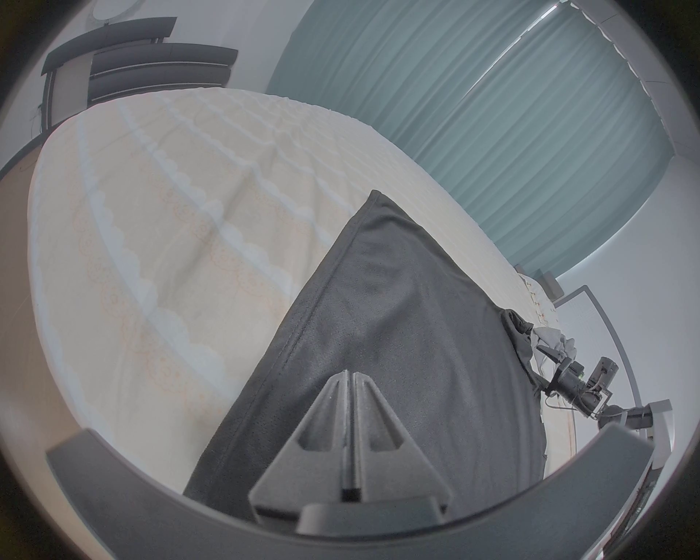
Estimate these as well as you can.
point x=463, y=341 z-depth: 21 centimetres
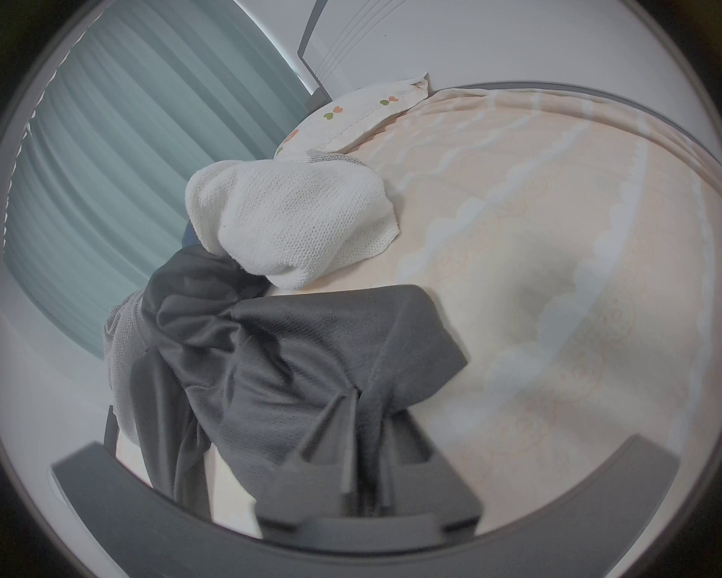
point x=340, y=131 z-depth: 34 centimetres
